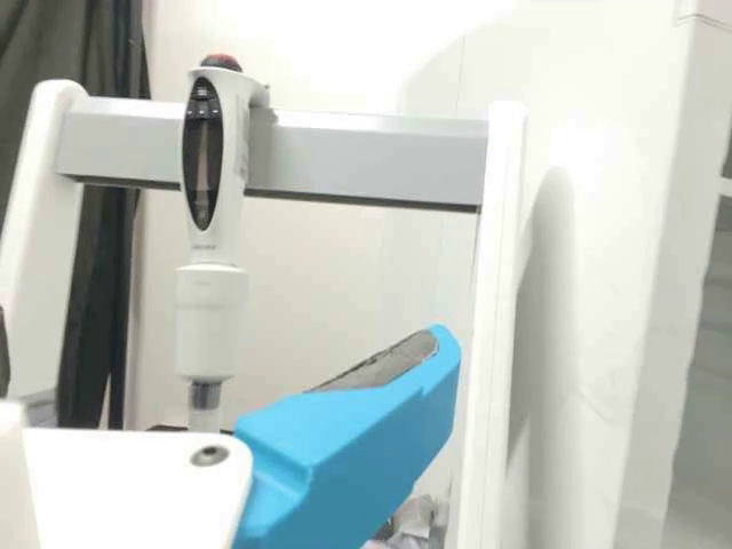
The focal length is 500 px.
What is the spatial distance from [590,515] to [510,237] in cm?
14.5

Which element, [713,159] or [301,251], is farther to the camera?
[301,251]

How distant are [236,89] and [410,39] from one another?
80.8 cm

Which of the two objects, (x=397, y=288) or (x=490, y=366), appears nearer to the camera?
(x=490, y=366)

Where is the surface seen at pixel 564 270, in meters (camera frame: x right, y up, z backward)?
(0.108, 0.002, -0.279)

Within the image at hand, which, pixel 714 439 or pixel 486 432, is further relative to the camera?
pixel 714 439

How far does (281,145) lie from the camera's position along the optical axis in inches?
11.22

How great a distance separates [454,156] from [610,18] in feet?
0.334

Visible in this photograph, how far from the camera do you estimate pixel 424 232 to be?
1.482 feet

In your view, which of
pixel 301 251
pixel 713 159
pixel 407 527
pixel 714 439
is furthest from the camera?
pixel 301 251

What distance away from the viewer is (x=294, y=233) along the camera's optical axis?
106.1cm

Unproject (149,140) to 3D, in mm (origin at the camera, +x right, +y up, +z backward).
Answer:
(-131, 79, -296)

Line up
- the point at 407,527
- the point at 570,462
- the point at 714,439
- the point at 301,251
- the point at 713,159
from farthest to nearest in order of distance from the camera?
1. the point at 301,251
2. the point at 714,439
3. the point at 407,527
4. the point at 570,462
5. the point at 713,159

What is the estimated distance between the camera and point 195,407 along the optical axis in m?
0.263

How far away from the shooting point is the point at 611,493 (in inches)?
9.55

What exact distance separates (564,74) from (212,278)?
22.6cm

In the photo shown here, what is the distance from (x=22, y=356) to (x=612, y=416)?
0.319 meters

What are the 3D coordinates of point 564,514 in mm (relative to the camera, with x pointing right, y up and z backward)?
(103, -128, -269)

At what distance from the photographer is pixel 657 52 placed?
23.1 centimetres

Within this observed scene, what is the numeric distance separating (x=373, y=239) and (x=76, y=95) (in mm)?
741

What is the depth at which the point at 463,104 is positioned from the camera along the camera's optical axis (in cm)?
39.8

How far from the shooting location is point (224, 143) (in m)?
0.258

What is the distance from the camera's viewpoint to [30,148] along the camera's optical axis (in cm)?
29.7
